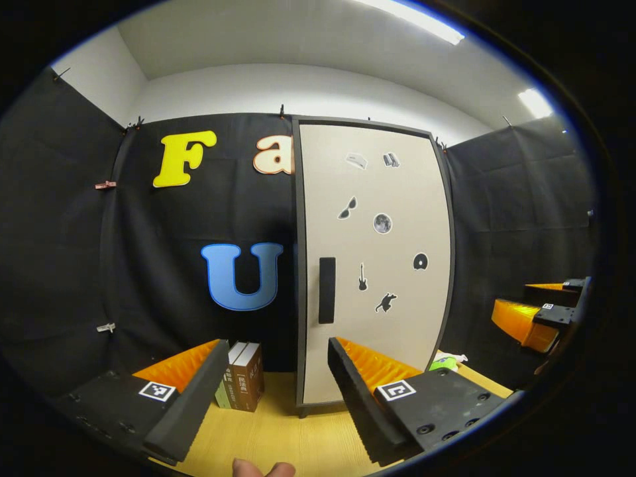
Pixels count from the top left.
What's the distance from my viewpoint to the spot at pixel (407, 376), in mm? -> 84mm.
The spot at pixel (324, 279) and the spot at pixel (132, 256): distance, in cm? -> Straight line: 81.2cm.
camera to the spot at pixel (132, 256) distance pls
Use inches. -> Roughly 24.6in from the viewpoint.
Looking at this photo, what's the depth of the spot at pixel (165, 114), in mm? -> Close to 732mm.
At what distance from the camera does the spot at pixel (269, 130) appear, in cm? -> 87.2cm.
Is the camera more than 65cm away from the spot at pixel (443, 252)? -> no
